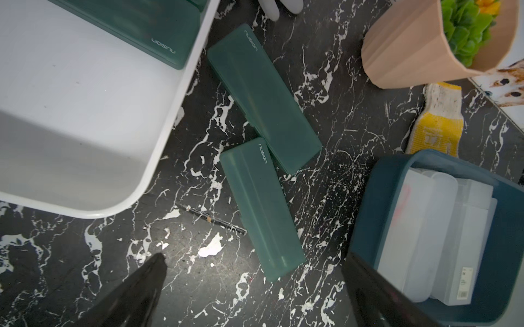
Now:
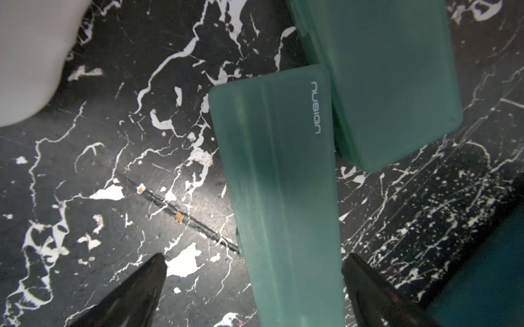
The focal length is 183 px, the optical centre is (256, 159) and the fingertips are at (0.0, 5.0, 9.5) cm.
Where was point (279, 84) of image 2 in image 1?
[246, 147]
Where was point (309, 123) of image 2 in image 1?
[261, 159]
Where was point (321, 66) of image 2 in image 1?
[261, 137]
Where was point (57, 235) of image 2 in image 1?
[145, 245]
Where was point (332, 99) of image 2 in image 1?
[269, 148]
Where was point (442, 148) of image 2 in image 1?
[327, 156]
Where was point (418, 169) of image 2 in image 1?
[319, 168]
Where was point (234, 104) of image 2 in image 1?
[229, 158]
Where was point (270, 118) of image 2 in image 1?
[245, 160]
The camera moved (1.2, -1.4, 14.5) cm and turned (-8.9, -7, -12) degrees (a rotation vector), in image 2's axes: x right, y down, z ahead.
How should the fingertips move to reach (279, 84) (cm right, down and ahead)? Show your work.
In image 1: (246, 147)
Lens distortion: small, but non-square pixels can throw off triangulation
Depth ≈ 9.6 cm
Right of the camera ≈ 1.2 cm
Down from the camera ≈ -3.7 cm
From the fingertips = (right, down, depth) - fingertips = (1.2, -3.7, 9.6) - (0.0, 5.0, 9.5) = (1.2, -8.7, 0.1) cm
Between the fingers? no
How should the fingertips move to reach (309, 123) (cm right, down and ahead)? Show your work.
In image 1: (261, 159)
Lens distortion: small
With the camera's turn undone = (261, 159) rotated by (8.9, 7, 12) degrees = (287, 134)
Shift in x = 287 - 309 = -22 px
Pixels from centre = 287 - 256 = 31 px
Depth = (focal length * move right - pixels from centre * move ahead) / shift = (183 * 1.2 - 31 * 14.5) / (-22) = (219.6 - 449.5) / (-22) = -229.9 / (-22) = 10.5 cm
Right of the camera = (x - centre x) * depth / focal length = (309 - 256) * 10.5 / 183 = 3.0 cm
Down from the camera = (y - centre y) * depth / focal length = (123 - 159) * 10.5 / 183 = -2.1 cm
From the fingertips = (right, down, depth) - fingertips = (3.0, -2.1, 10.5) - (0.0, 5.0, 9.5) = (3.0, -7.1, 1.0) cm
Between the fingers? no
